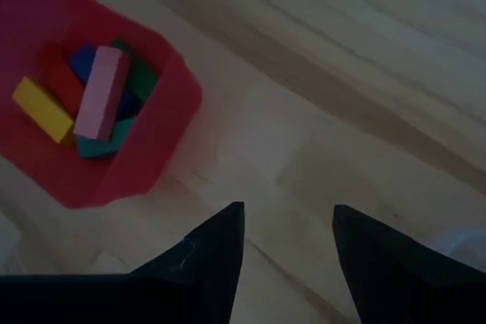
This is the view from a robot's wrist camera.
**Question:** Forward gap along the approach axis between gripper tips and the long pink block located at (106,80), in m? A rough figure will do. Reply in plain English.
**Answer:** The fingertips would draw even with the long pink block located at (106,80) after a forward move of 0.14 m.

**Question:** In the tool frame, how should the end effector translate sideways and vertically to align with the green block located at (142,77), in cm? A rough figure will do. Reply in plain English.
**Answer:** To center the green block located at (142,77) on the tool axis, the gripper moves 11 cm to the left and 4 cm up.

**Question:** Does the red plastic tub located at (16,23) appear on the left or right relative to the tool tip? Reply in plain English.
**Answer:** Horizontally, the red plastic tub located at (16,23) is offset from the gripper to the left.

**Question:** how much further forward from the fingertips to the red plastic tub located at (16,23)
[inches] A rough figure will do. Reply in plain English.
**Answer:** Along the gripper's pointing direction, the red plastic tub located at (16,23) lies ahead of the fingertips by 7 in.

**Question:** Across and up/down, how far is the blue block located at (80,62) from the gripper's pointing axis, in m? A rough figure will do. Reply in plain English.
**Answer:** The sideways and vertical offset from the gripper's axis to the blue block located at (80,62) is 0.17 m to the left and 0.05 m up.

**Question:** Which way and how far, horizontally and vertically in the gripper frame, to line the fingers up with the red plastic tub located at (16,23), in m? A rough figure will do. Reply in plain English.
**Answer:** Aligning the claw with the red plastic tub located at (16,23) in the gripper frame takes 0.22 m to the left and 0.08 m up.

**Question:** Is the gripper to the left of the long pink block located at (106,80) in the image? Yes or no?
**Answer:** No

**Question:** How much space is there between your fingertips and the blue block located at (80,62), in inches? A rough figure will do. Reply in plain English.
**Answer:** The distance from the fingertips to the blue block located at (80,62) is 10 in.

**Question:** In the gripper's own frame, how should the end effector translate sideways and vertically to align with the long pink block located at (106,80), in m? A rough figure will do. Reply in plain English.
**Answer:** To center the long pink block located at (106,80) on the tool axis, the gripper moves 0.14 m to the left and 0.04 m up.

